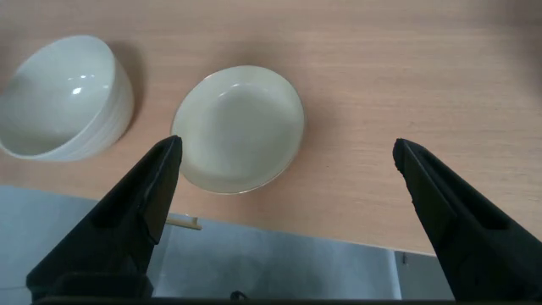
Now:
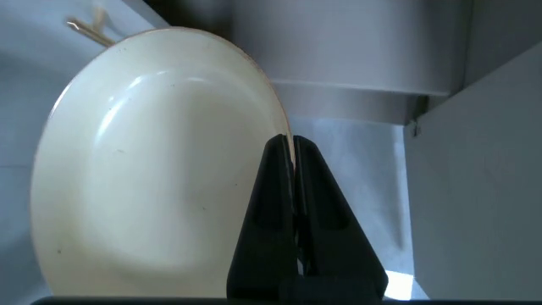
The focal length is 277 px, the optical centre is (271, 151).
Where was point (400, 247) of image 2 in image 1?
out of view
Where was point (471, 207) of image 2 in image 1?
out of view
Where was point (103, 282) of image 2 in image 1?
out of view
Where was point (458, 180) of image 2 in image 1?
out of view
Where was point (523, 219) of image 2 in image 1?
out of view
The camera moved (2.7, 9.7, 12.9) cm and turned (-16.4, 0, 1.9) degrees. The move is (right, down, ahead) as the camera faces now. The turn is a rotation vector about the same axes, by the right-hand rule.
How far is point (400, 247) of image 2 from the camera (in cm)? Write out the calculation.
Match in image 1: out of view, so can't triangulate
Depth by eye ≈ 83.6 cm
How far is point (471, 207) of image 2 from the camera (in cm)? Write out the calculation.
Match in image 1: out of view, so can't triangulate
Depth by eye ≈ 30.8 cm
